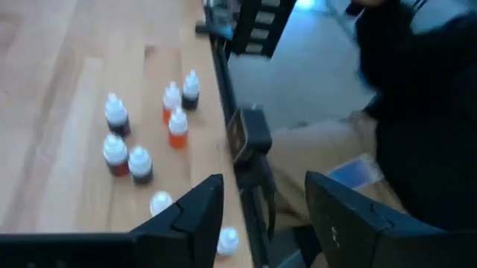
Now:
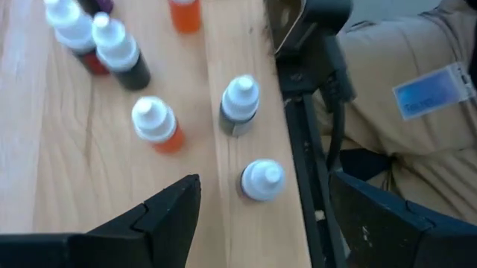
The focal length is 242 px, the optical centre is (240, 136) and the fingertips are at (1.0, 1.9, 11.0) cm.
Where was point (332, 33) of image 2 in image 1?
[263, 154]
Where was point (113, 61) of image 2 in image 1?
[139, 170]
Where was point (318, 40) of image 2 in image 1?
[256, 157]
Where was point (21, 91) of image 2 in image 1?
[64, 188]
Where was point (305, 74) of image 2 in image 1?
[251, 176]
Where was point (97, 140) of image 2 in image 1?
[115, 219]
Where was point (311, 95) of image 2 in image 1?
[256, 188]
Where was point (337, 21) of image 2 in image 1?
[265, 148]
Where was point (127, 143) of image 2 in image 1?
[136, 220]
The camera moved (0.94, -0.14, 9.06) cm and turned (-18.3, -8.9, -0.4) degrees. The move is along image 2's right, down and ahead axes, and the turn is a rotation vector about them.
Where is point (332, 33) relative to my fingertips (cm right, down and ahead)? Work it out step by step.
Same point in image 1: (263, 154)
Lens distortion: small
Without the rotation = (263, 154) rotated by (18.3, 8.9, 0.4) degrees = (304, 75)
Shift in y = 75 - 33 = 42 px
Pixels from centre = 75 - 136 = -61 px
Depth = (focal length * move down - pixels from centre * move ahead) / shift = (242 * (-0.14) - (-61) * 9.06) / 42 = (-33.88 - (-552.66)) / 42 = 518.78 / 42 = 12.4 cm
Right of the camera = (x - centre x) * depth / focal length = (332 - 240) * 12.4 / 242 = 4.7 cm
Down from the camera = (y - centre y) * depth / focal length = (33 - 136) * 12.4 / 242 = -5.3 cm
Offset = (right, down, depth) - fingertips = (4.7, -5.3, 12.4) - (1.0, 1.9, 11.0) = (3.7, -7.2, 1.4) cm
If I closed now, would that point be between the fingertips? no
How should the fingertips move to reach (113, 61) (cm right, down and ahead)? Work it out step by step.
Same point in image 1: (139, 170)
Lens distortion: small
Without the rotation = (139, 170) rotated by (18.3, 8.9, 0.4) degrees = (181, 92)
Shift in x = 181 - 113 = 68 px
Pixels from centre = 181 - 240 = -59 px
Depth = (focal length * move right - pixels from centre * move ahead) / shift = (242 * 0.94 - (-59) * 9.06) / 68 = (227.48 - (-534.54)) / 68 = 762.02 / 68 = 11.2 cm
Right of the camera = (x - centre x) * depth / focal length = (113 - 240) * 11.2 / 242 = -5.9 cm
Down from the camera = (y - centre y) * depth / focal length = (61 - 136) * 11.2 / 242 = -3.5 cm
Offset = (right, down, depth) - fingertips = (-5.9, -3.5, 11.2) - (1.0, 1.9, 11.0) = (-6.9, -5.4, 0.2) cm
If I closed now, would that point be between the fingertips? no
